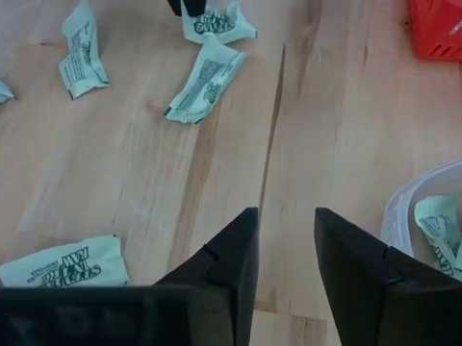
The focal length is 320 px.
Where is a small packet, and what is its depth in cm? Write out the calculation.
Position in the image: (85, 263)
Opposite edges: (7, 262), (123, 260)
Size in pixels = √((123 − 7)² + (262 − 260)²) = 116 px
True size ≈ 6.1 cm
Distance = focal length × true size / size in pixels = 320 × 6.1 / 116 = 16.8 cm
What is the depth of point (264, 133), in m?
0.192
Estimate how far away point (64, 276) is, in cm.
16.1
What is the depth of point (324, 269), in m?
0.097
